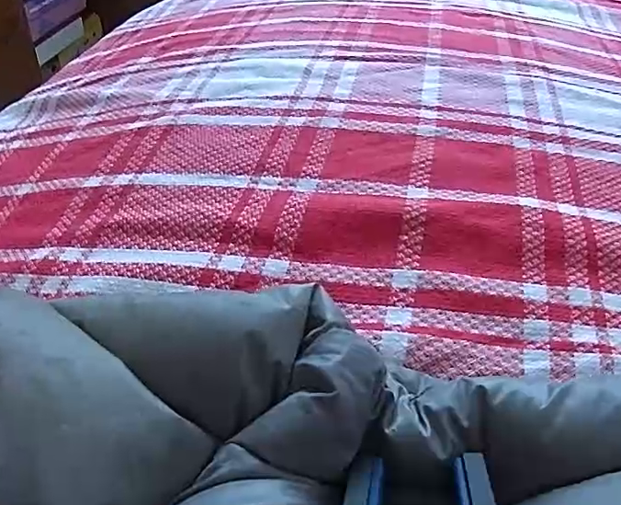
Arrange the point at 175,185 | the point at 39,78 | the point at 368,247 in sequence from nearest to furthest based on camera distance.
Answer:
the point at 368,247 → the point at 175,185 → the point at 39,78

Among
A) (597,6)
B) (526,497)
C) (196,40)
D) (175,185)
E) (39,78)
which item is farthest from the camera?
(39,78)

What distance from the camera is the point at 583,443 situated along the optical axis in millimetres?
101

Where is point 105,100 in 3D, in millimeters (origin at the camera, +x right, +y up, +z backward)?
(-110, 81, -278)

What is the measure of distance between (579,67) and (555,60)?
14mm

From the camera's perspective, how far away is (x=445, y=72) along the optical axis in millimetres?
266

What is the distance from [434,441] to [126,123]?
21.0 centimetres

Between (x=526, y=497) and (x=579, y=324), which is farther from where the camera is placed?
(x=579, y=324)

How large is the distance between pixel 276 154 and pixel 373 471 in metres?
0.141

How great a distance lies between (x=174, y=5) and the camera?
1.379ft

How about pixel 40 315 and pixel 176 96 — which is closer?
pixel 40 315

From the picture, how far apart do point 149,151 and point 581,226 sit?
0.560ft

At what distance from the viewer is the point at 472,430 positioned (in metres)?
0.108

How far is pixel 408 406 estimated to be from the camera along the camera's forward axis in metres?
0.111

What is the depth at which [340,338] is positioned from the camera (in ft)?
0.369

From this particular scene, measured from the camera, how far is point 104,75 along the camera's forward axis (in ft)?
1.022

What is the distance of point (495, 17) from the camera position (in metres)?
0.337

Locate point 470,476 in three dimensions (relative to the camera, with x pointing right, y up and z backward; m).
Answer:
(0.029, -0.041, -0.095)

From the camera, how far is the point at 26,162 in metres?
0.245

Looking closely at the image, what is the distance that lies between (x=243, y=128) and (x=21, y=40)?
1420mm

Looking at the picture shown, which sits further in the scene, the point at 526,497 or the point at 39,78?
the point at 39,78

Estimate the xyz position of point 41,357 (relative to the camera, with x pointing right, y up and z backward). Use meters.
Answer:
(-0.053, -0.018, -0.099)

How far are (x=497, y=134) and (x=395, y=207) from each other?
6.8 cm
